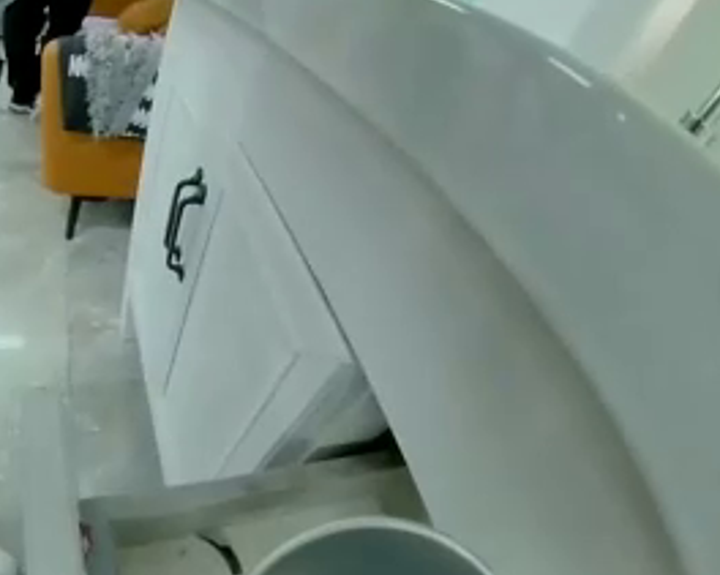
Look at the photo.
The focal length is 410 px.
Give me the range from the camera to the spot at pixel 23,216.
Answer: Its depth is about 1.021 m.
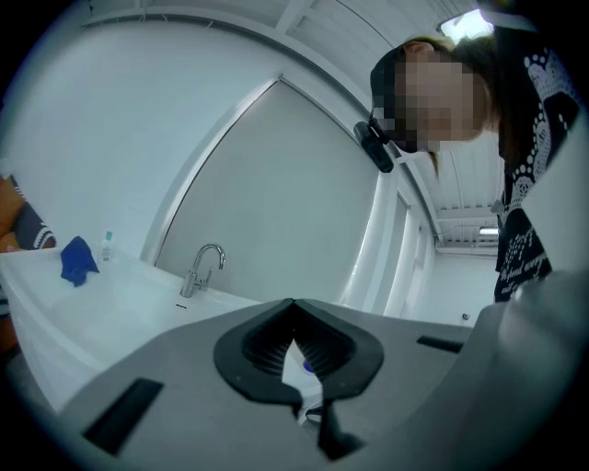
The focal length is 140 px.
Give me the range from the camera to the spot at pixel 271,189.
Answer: Its depth is about 0.893 m.
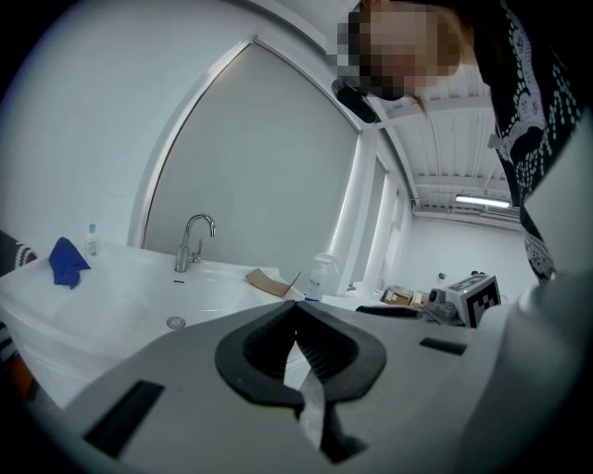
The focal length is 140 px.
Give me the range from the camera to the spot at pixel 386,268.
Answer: Its depth is about 2.566 m.
